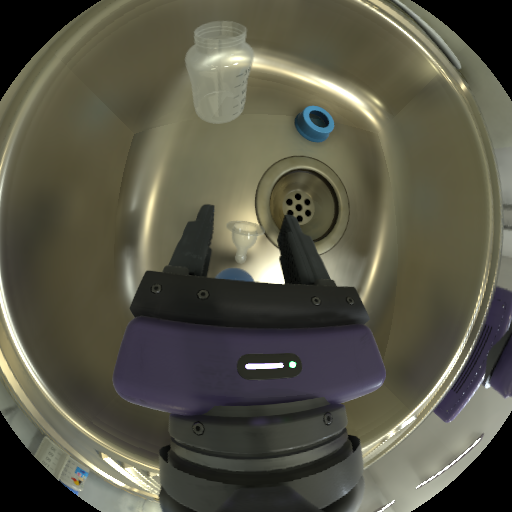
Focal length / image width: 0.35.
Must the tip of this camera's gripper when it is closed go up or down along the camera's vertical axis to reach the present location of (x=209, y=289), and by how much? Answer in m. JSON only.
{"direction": "down", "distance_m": 0.040}

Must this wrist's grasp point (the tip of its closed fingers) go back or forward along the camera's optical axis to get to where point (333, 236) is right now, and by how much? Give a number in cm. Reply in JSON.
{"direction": "forward", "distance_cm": 4.5}

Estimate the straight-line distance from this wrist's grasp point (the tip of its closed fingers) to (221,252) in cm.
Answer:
4.8

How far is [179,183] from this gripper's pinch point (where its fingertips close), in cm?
8.7

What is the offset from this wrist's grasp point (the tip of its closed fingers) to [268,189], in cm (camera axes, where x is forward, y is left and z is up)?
(2.7, -2.0, 4.1)

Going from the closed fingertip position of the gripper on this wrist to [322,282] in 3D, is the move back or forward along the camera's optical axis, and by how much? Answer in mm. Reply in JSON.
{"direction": "back", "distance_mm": 63}

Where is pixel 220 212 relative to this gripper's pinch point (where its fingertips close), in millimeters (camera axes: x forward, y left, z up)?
(24, 29, 16)

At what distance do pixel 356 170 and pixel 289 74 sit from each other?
0.533 ft

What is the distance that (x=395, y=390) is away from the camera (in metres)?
0.12

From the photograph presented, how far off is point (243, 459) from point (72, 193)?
0.17 m

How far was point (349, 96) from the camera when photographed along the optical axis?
161mm

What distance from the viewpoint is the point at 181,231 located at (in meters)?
0.17

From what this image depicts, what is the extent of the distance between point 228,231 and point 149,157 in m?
0.12

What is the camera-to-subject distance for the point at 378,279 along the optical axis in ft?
0.68

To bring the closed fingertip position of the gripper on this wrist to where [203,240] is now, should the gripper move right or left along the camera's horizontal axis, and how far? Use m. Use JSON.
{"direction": "left", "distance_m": 0.023}

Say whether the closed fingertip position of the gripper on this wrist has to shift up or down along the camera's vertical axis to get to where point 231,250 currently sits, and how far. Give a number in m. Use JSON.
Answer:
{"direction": "down", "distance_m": 0.022}

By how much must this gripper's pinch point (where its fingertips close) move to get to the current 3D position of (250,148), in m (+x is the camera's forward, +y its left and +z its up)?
(0.018, -0.001, 0.087)

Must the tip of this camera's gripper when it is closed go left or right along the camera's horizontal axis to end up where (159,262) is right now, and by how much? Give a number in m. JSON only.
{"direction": "left", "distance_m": 0.095}

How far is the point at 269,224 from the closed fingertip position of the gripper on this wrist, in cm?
3.9

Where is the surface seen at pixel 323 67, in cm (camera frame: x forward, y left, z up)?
(13.3, -9.0, 25.2)
